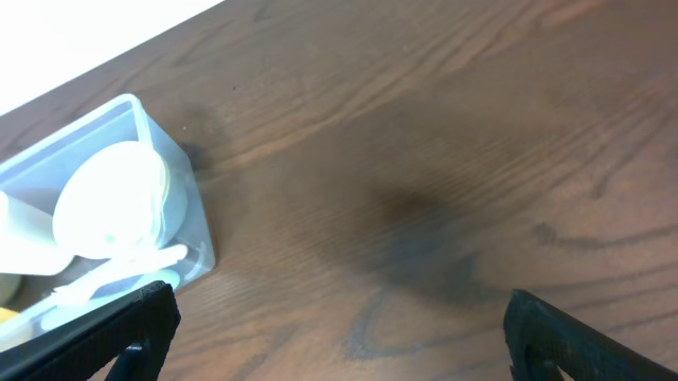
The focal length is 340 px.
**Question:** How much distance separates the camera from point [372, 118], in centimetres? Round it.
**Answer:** 37

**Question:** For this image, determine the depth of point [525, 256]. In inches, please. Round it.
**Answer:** 10

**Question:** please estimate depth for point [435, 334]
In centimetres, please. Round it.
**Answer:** 26

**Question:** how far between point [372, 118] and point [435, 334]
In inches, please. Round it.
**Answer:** 9

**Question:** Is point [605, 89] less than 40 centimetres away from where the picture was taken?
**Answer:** yes

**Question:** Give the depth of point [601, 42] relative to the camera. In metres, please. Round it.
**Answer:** 0.33

